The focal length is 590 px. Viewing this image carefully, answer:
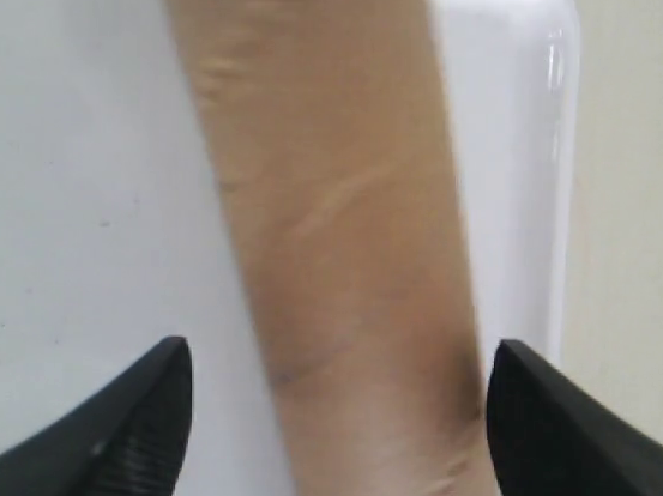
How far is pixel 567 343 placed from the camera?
0.744 ft

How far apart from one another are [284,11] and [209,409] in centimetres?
10.6

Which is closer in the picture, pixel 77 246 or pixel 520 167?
pixel 77 246

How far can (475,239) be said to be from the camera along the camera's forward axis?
0.635 ft

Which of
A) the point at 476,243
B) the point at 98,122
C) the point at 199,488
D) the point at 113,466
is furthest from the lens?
the point at 476,243

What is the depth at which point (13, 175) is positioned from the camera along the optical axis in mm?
133

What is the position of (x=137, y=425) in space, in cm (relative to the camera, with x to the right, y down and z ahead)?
(-2.8, 2.6, 8.9)

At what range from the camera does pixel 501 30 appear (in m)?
0.183

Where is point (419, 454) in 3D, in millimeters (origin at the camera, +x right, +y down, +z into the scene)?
(22, 51, 148)

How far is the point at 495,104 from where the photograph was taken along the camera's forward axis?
0.615ft

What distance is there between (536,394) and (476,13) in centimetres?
12.7

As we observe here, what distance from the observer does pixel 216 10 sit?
0.140m

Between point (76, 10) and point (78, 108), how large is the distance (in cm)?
2.1

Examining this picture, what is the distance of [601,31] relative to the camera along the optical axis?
20.5 centimetres

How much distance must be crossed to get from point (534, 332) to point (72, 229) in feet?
0.509

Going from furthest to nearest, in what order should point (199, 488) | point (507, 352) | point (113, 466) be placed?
point (199, 488), point (507, 352), point (113, 466)

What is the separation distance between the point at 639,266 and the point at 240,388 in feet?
0.555

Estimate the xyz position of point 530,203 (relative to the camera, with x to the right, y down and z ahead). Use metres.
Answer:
(0.068, -0.015, 0.201)

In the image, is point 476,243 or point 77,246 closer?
point 77,246

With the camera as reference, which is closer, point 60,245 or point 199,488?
point 60,245

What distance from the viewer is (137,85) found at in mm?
140

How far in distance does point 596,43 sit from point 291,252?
0.446ft

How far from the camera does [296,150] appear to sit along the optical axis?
0.151 metres
